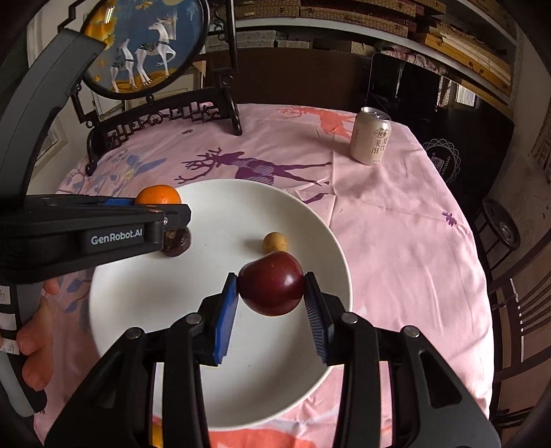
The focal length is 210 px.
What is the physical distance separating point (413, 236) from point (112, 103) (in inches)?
65.76

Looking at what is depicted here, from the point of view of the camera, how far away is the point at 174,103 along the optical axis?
0.372 meters

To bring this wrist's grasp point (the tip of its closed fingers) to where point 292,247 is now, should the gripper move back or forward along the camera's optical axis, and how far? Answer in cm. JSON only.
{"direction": "forward", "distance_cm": 8.6}

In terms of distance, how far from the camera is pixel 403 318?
0.167m

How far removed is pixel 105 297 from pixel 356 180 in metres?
0.357

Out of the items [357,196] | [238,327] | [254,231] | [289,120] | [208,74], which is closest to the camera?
[238,327]

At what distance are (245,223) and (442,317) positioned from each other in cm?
24.9

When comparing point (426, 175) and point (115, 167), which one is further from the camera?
point (115, 167)

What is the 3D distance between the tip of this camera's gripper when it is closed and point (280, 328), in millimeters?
65

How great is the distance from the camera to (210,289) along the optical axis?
0.624 ft

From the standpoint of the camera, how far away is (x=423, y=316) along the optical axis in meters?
0.163

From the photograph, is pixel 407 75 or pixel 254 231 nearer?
pixel 254 231

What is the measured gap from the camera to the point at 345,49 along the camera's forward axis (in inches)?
28.72

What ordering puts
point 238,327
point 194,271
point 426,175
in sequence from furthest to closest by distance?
point 426,175, point 194,271, point 238,327

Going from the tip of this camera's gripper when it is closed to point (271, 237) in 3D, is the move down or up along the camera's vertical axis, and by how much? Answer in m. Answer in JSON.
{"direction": "up", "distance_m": 0.025}

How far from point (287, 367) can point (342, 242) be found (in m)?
0.144

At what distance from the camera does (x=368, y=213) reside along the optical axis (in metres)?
0.249

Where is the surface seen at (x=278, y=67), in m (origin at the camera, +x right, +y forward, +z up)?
(0.029, 0.813, 0.761)

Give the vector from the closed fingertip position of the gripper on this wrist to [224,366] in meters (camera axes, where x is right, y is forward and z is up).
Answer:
(-0.042, 0.017, -0.082)

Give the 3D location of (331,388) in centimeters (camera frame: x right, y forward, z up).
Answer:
(4.9, 13.4, -13.7)

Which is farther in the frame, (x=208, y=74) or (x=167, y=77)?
(x=208, y=74)

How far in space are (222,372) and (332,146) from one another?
0.379 meters

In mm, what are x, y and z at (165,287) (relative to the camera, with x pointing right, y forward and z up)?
(-109, 189, -63)

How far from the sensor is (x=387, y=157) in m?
0.346

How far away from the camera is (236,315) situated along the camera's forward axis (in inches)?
6.90

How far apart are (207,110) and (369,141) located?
34.7cm

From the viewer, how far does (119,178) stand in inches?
12.57
